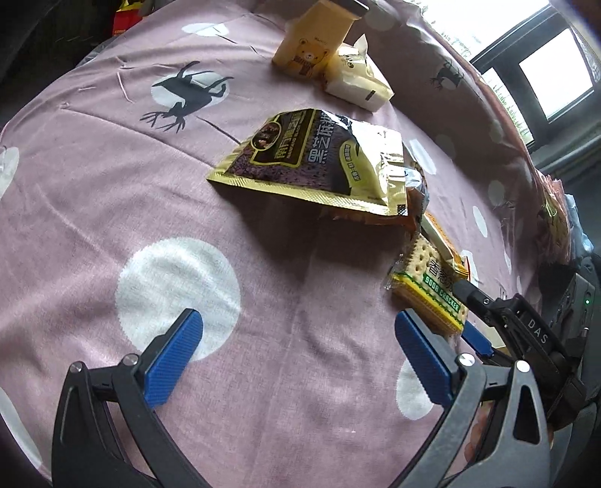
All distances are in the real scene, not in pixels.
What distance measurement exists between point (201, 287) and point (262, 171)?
0.274ft

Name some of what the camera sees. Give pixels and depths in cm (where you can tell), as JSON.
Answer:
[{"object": "black-and-gold packet", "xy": [318, 157], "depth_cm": 14.3}, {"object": "bottle", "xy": [312, 42]}, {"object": "cracker packet", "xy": [428, 289], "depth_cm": 18.1}]

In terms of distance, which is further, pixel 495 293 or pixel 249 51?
pixel 495 293

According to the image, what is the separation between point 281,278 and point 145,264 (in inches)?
3.27

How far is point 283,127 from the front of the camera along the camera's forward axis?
159 mm

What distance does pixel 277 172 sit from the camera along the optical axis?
14.3cm

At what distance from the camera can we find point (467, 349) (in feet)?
0.705

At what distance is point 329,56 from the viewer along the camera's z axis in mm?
225

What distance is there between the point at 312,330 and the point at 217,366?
2.48 inches

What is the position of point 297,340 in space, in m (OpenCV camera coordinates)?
(-0.002, 0.058, 0.132)

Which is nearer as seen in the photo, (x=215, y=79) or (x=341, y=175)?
(x=341, y=175)

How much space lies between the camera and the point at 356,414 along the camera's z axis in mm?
127

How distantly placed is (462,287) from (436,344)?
12.8 centimetres

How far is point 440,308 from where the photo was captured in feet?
0.590

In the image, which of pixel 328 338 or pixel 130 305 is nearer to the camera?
pixel 130 305

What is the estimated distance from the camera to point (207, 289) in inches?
4.67

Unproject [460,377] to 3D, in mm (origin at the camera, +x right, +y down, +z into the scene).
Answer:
(57, 47, 58)

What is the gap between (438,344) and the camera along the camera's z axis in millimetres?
78
